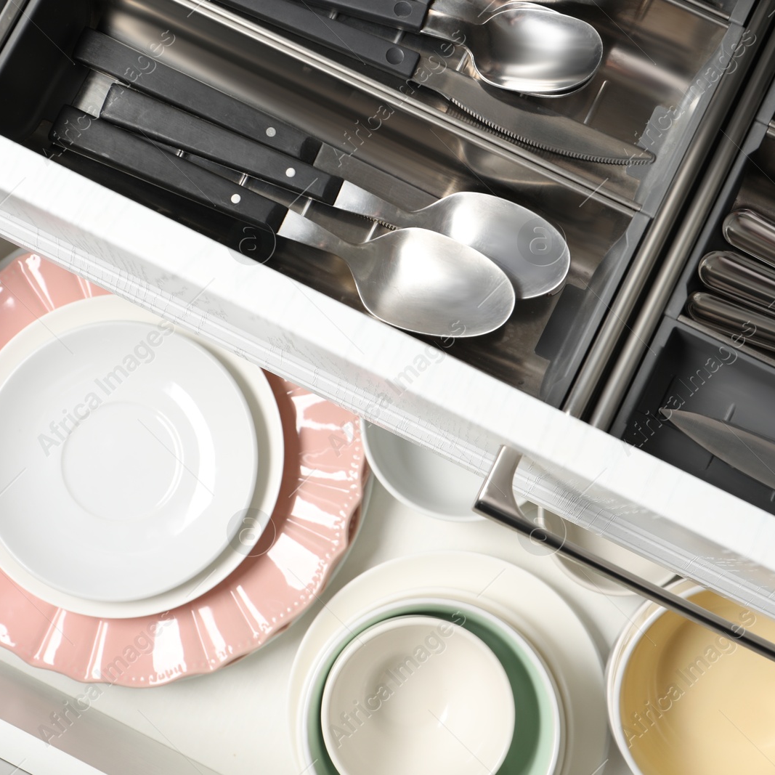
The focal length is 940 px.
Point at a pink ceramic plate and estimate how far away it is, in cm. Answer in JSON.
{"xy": [134, 639], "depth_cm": 50.8}
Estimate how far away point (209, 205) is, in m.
0.432
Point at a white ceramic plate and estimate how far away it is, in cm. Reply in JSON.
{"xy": [222, 522], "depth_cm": 50.5}
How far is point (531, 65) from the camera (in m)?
0.441
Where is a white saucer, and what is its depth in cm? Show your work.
Location: (170, 524)
Endpoints: (7, 345), (235, 566)
Size in pixels = √((235 − 7)² + (566 − 345)²) = 318 px
Actual size ≈ 17.3 cm
Distance from the camera = focal length × actual size / size in pixels = 940 × 17.3 / 318 = 51.1 cm
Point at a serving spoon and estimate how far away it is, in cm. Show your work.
Location: (324, 185)
Endpoints: (83, 101), (568, 265)
Size in pixels = √((568 − 83)² + (265 − 101)²) = 512 px
Actual size ≈ 23.8 cm
Distance from the camera = focal length × actual size / size in pixels = 940 × 23.8 / 512 = 43.7 cm
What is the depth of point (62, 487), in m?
0.523
